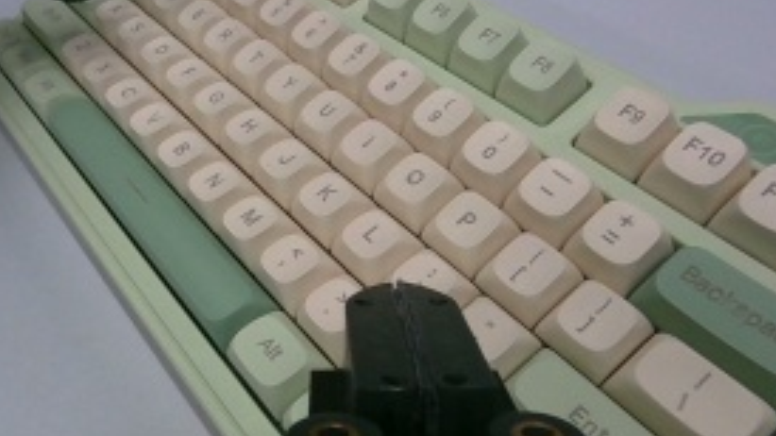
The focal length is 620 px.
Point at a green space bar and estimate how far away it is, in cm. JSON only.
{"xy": [225, 298], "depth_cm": 15.4}
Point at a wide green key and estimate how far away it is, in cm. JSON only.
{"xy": [698, 298], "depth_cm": 12.5}
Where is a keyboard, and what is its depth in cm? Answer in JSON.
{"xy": [304, 131], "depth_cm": 18.0}
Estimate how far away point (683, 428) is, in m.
0.116
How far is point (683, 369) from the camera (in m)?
0.120
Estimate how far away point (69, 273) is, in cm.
20.5
